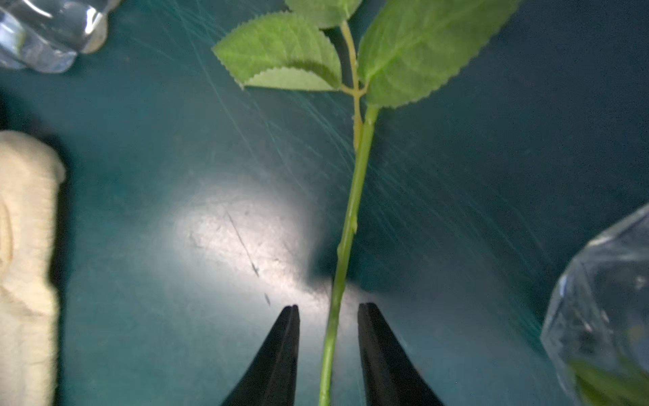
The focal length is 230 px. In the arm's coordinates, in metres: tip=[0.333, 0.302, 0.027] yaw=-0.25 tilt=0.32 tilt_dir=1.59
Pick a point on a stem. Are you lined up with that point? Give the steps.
Stem: pixel (346, 239)
Spot straight below the gripper: (328, 302)
Error right in the image ≈ 0.008 m
Error up in the image ≈ 0.030 m
Image right, in the arm's axes = (cos(yaw), sin(yaw)) = (cos(-0.25), sin(-0.25)) = (0.969, -0.247)
Image up, in the arm's axes = (-sin(yaw), cos(yaw)) = (0.247, 0.969)
Move = error right × image right + error up × image up = 0.008 × (0.969, -0.247) + 0.030 × (0.247, 0.969) = (0.015, 0.027) m
New position = tip + move = (0.333, 0.302) + (0.015, 0.027) = (0.348, 0.329) m
Distance to move = √(0.015² + 0.027²) = 0.031 m
Lined up (within 0.02 m)? 0.031 ≥ 0.02, so no
